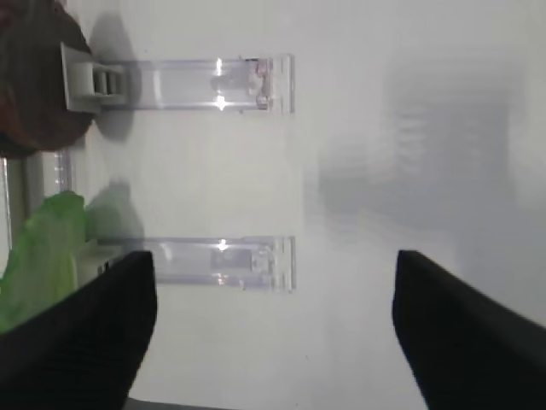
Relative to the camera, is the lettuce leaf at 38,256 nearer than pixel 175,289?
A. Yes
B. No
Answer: A
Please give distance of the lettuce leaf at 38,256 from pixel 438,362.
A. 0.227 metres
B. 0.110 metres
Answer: A
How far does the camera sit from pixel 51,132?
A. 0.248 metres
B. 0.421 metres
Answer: A
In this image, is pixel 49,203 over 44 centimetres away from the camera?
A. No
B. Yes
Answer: A
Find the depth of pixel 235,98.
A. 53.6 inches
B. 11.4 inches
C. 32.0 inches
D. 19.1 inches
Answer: B
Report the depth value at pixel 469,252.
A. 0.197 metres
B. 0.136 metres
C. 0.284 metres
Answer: C
